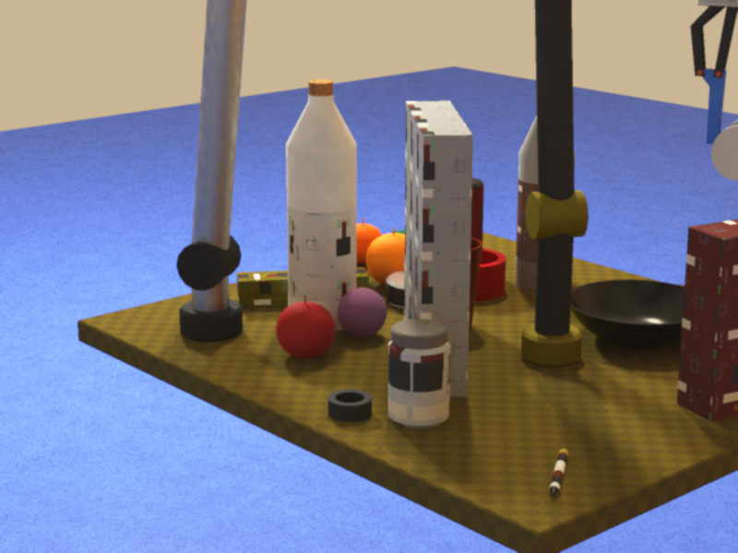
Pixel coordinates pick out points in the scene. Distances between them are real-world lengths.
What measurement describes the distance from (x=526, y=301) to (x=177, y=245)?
2.794 m

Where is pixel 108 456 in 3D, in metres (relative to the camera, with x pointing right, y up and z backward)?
(-0.545, -0.377, -3.115)

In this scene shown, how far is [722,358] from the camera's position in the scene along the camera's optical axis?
5.198 feet

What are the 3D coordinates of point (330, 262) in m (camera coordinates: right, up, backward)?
(-0.048, 0.018, -1.857)

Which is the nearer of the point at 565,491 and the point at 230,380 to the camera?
the point at 565,491

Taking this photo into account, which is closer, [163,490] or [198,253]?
[198,253]

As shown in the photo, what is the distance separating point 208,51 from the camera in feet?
5.746

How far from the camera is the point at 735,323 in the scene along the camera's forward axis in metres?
1.580

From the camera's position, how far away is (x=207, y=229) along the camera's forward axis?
181.5cm

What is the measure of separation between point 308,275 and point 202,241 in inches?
5.54

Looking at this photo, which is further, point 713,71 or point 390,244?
point 390,244

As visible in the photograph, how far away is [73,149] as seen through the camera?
603.7cm

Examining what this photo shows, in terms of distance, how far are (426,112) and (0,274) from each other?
2.915 metres

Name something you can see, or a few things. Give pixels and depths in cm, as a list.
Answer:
- ball [362,312]: 182.6 cm

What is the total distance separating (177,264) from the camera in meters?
1.829

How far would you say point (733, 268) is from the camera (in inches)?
61.35

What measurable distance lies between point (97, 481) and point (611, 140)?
3.715 metres

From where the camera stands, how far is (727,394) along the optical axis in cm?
160.1
